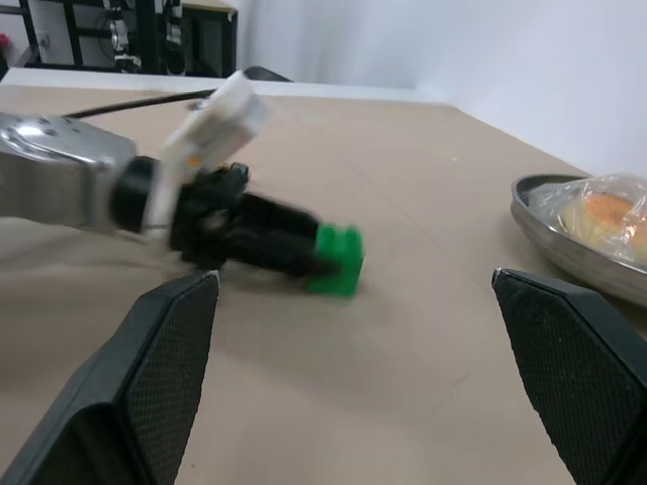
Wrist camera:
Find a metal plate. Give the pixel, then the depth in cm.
(575,248), 27 cm

